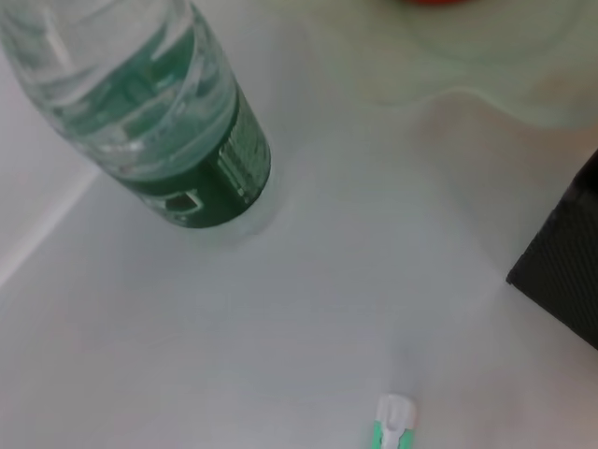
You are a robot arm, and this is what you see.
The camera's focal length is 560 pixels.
Which is the far one, the spot at pixel (540, 56) or the bottle at (160, 123)?
Answer:
spot at pixel (540, 56)
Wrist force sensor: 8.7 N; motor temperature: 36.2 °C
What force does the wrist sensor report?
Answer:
The wrist sensor reports a force of 8.7 N.
the spot at pixel (35, 418) further than 50 centimetres from cam
True or false?
Answer:
False
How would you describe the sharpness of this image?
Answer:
Somewhat soft and blurry.
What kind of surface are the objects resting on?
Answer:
The objects are resting on a plain, pale surface that appears white or light grey.
I need to know which of the spot at pixel (150, 362) and the spot at pixel (576, 212) is farther from the camera.
Answer:
spot at pixel (150, 362)
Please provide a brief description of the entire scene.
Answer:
A clear bottle with a dark green label stands at the upper left of a pale surface. A pale, wavy-edged item with something red on it is partly visible at the upper right, and a black object extends past the right edge. A small white and green item is partly visible at the bottom.
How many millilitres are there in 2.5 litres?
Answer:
2,500 millilitres.
